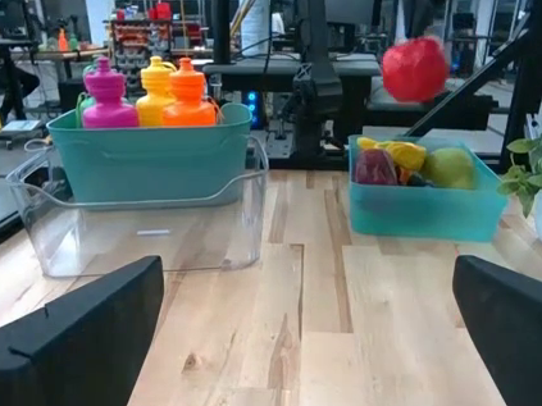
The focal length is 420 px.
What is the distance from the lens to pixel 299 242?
1.633 feet

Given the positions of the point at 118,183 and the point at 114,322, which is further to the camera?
the point at 118,183

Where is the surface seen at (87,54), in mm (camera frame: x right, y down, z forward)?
(-1825, -1481, 4113)

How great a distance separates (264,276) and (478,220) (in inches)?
10.35

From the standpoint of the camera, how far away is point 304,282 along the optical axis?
419 mm

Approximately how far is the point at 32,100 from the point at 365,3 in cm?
471.0

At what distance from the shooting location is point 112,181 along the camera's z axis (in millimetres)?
564

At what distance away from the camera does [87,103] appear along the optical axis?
22.95 inches

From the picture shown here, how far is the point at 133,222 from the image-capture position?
0.416m

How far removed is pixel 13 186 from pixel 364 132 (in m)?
0.850

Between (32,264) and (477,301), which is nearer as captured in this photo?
(477,301)

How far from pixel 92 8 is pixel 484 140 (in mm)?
4596

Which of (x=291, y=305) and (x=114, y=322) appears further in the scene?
(x=291, y=305)

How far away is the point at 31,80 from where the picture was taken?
4.284 metres

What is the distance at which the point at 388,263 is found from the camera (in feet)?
1.484

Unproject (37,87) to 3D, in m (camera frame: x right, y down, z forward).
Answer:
(-2.543, -1.258, 4.504)

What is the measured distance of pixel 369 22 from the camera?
0.928 metres
